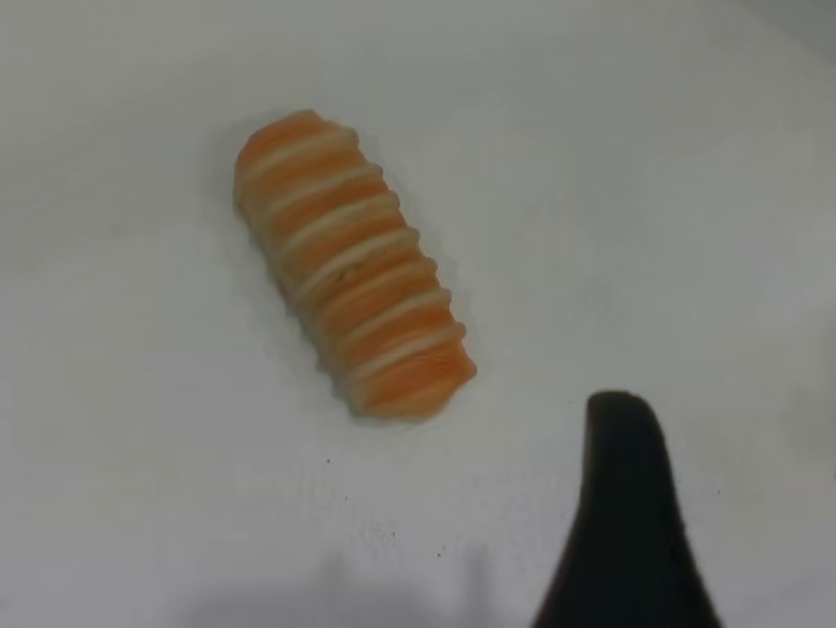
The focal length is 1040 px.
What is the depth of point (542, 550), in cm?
45.0
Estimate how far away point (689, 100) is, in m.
0.528
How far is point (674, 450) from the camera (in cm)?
47.0
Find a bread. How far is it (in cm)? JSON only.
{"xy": [349, 264], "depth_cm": 43.9}
